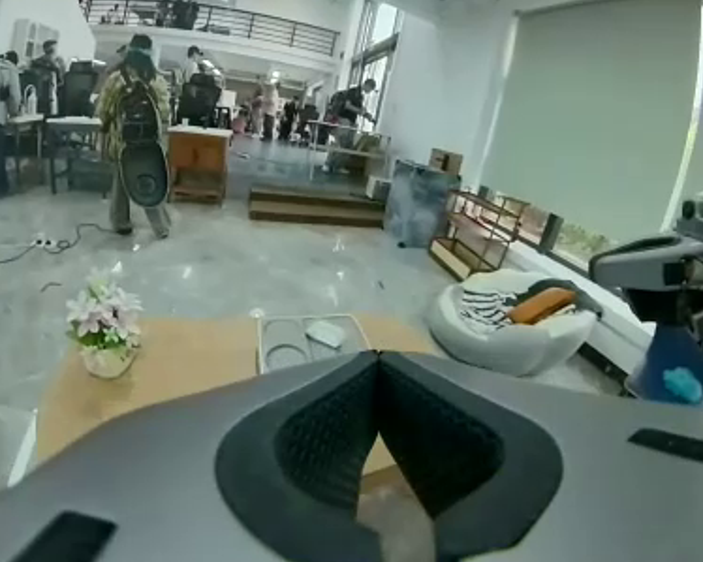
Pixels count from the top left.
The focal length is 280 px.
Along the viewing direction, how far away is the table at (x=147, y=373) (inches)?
24.2 inches.

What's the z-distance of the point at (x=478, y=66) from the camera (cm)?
217.8 centimeters.

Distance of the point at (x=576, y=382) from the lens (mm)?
1439 millimeters.

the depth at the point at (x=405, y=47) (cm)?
331.1 centimeters.

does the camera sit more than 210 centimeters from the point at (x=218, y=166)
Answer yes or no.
Yes.

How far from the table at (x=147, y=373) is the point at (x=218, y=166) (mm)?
2613 millimeters.

